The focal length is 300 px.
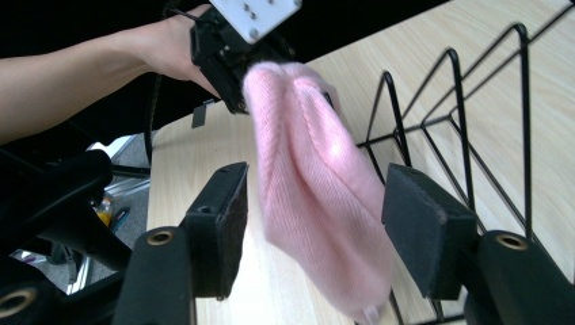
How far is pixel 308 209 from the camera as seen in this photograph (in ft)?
0.47

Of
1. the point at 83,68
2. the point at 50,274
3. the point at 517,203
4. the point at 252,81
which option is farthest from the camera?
the point at 50,274

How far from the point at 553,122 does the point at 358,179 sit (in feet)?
0.91

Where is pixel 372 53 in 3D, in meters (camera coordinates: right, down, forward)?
(0.123, -0.157, 0.424)

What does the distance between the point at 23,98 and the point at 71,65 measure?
72 millimetres

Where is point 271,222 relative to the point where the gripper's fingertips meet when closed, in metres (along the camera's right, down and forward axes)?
(-0.016, 0.022, 0.027)

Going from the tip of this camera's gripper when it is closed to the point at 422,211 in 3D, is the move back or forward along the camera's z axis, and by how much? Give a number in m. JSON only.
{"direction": "back", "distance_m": 0.033}

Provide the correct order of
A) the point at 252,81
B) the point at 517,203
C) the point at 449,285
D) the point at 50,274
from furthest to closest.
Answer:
the point at 50,274 > the point at 517,203 > the point at 252,81 > the point at 449,285

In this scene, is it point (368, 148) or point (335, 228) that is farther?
point (368, 148)

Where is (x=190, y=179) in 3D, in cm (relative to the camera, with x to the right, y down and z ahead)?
(-13.1, 2.3, 39.9)

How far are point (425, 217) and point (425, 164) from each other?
0.25m

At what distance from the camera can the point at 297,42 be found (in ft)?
3.63

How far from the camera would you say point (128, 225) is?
126.9cm

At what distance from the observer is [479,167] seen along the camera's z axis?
28.9 centimetres

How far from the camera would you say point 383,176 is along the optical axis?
1.030 feet

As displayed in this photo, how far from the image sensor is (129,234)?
4.080 feet

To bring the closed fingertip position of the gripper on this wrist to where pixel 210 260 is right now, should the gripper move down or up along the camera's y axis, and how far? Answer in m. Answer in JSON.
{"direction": "down", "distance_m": 0.018}

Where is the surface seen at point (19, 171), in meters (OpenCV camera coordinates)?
(-1.040, 0.035, 1.139)

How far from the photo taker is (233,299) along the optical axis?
11.49 inches

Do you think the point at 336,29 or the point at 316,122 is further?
the point at 336,29

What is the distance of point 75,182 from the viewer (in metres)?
0.41

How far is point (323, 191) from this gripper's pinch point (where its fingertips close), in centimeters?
3.2

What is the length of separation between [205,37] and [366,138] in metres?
0.19

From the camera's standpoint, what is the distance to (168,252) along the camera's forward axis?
2.45 inches

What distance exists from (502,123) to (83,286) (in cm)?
146.1

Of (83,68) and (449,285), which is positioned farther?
(83,68)

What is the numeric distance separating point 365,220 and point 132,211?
4.510 feet
